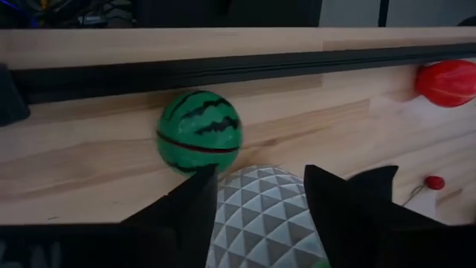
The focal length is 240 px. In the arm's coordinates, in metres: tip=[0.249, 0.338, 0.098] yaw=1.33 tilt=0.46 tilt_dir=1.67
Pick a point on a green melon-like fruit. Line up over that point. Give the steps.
Green melon-like fruit: pixel (198, 130)
Going straight down, the gripper lands at: (213, 145)
Offset right in the image ≈ -0.009 m
Offset up in the image ≈ 0.012 m
Image right, in the arm's axes = (cos(yaw), sin(yaw)) = (cos(1.33), sin(1.33)) = (0.238, 0.971)
Image up, in the arm's axes = (-sin(yaw), cos(yaw)) = (-0.971, 0.238)
Move = offset right × image right + offset up × image up = -0.009 × (0.238, 0.971) + 0.012 × (-0.971, 0.238) = (-0.014, -0.006) m
New position = tip + move = (0.249, 0.338) + (-0.014, -0.006) = (0.235, 0.332) m
Length of the move = √((-0.014)² + (-0.006)²) = 0.015 m
Lined up before the move (within 0.02 m)? 0.015 < 0.02, so yes
